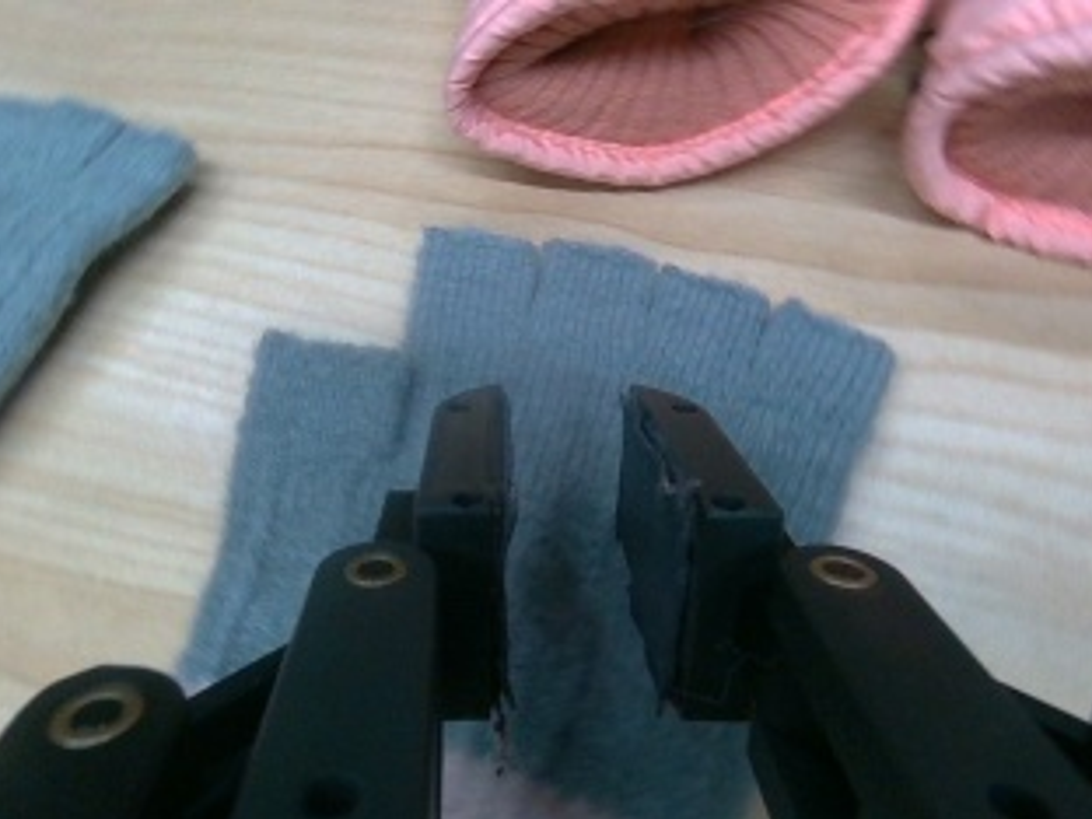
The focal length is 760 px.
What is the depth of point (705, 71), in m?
0.161
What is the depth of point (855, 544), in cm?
13.4
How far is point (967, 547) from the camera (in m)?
0.133
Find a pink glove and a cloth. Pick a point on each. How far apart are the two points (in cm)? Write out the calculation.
Pink glove: at (617, 92), depth: about 15.8 cm
Cloth: at (558, 320), depth: about 15.3 cm
Offset across the image: about 5.0 cm
Depth offset = 15.8 - 15.3 = 0.5 cm
Total distance = sqrt(offset across the image^2 + depth offset^2) = sqrt(5.0^2 + 0.5^2) = 5.0 cm
